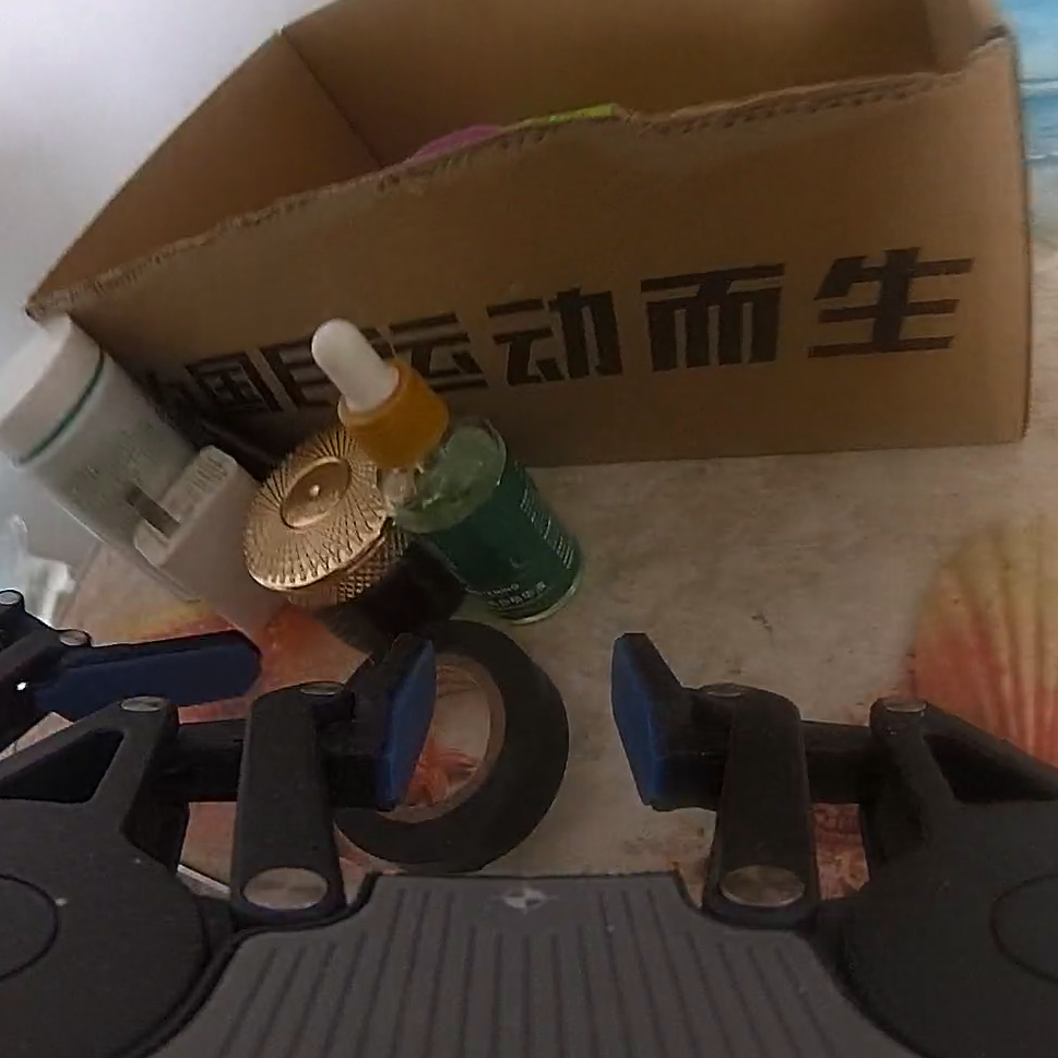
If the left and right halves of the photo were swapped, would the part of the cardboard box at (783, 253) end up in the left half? yes
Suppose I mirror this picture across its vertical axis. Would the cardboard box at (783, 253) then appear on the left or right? left
